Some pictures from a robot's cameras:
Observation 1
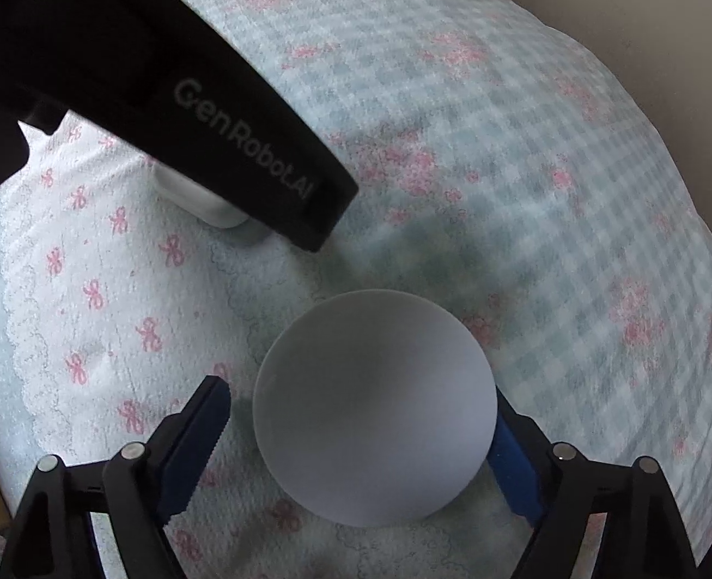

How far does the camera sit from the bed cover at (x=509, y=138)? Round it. Somewhere near 15 centimetres.
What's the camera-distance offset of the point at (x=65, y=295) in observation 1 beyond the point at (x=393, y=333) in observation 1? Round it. The point at (x=65, y=295) in observation 1 sits 3 centimetres further back.
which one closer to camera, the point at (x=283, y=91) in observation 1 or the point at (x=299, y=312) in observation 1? The point at (x=299, y=312) in observation 1 is the nearer one.
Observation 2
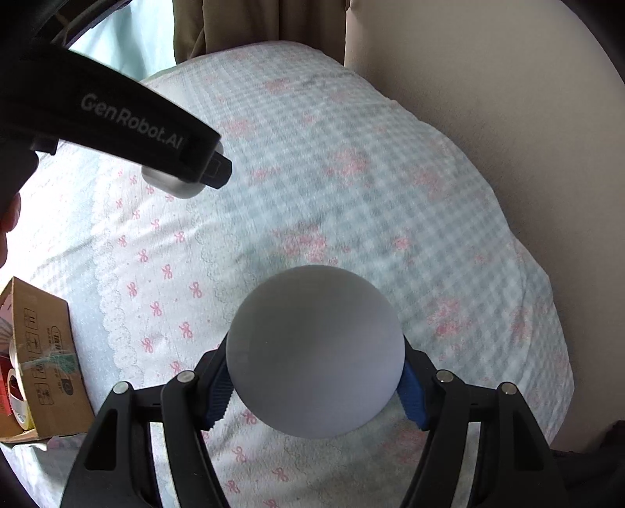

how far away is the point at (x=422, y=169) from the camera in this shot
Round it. Somewhere near 26 centimetres.
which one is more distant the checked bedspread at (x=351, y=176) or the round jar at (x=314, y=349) The checked bedspread is the farther one.
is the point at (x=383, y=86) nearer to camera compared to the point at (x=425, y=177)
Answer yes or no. no
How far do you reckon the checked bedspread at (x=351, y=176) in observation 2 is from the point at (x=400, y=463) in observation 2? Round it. About 29 centimetres.
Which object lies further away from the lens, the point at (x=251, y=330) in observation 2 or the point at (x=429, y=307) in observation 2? The farther one is the point at (x=429, y=307) in observation 2.
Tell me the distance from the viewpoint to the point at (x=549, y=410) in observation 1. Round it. Somewhere near 12 centimetres.
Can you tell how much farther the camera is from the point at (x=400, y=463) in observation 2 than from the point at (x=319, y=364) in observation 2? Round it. About 7 centimetres further away.
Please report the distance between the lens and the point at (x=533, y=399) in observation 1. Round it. The camera is 12 centimetres from the point at (x=533, y=399) in observation 1.
